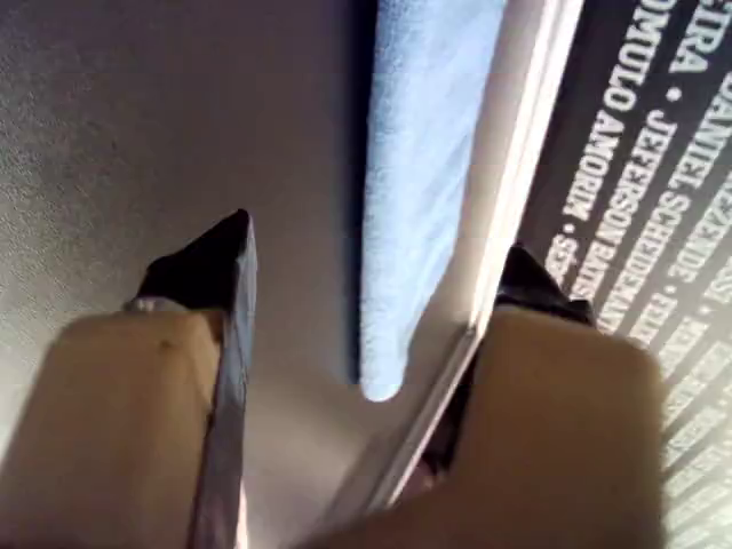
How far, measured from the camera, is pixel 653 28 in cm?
51.2

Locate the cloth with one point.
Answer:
(423, 172)

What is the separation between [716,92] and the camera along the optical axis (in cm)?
52.2
